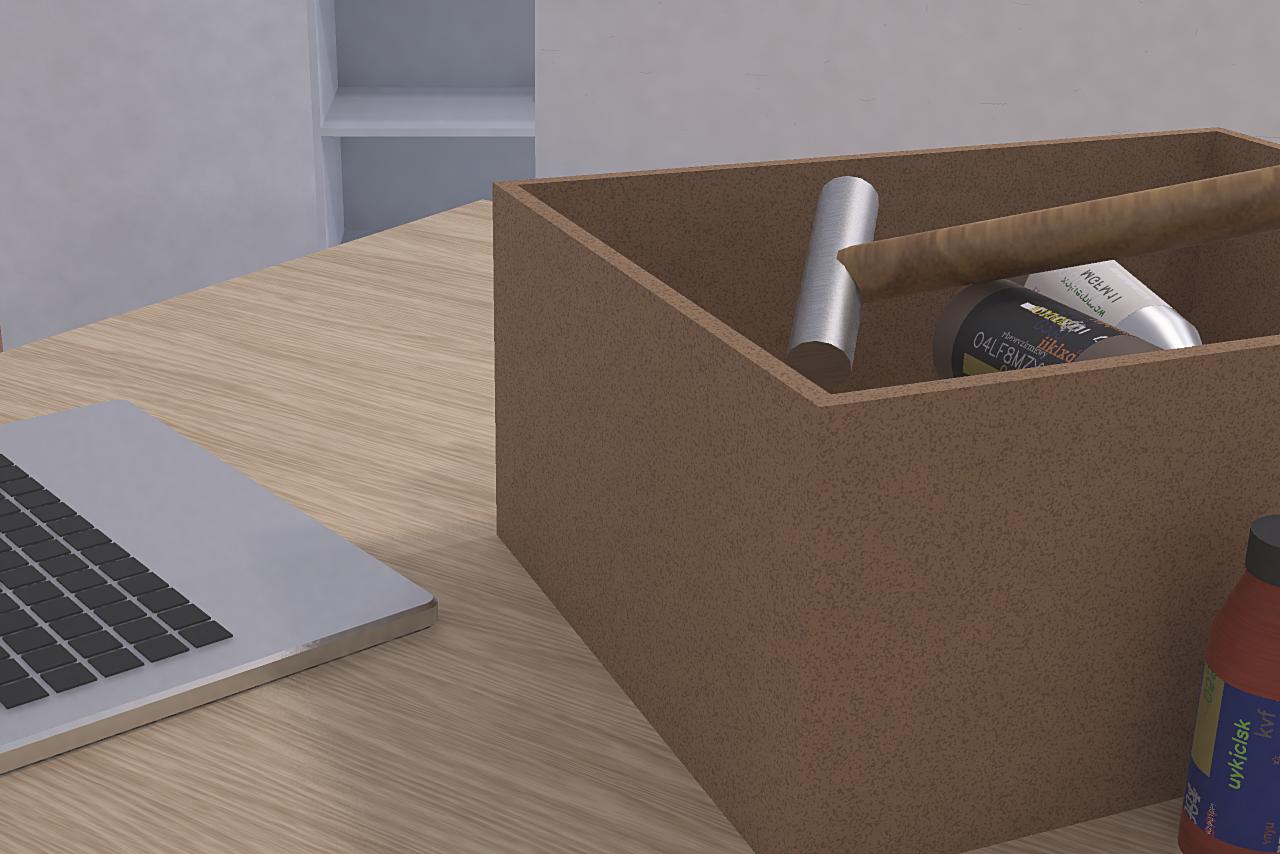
Quick one: the hammer @ [997, 250] or pixel [834, 501], which is farther out from the camera? Answer: hammer @ [997, 250]
How far away does pixel [11, 772] sit from the point where this was shot (metres)? Number only. Answer: 0.622
How far is pixel [664, 2] from where the picture was taken (metres)? Number only. Answer: 1.396
What's the z-distance of pixel [1052, 124] from the camera (metres)? Number only. Answer: 1.255
What depth would a depth sensor at the camera report for pixel [704, 274] (metres)? Number only. Answer: 0.806
Please determine how far apart the hammer @ [997, 250] and pixel [664, 2] are. Measure in metres. Number only. Answer: 0.759
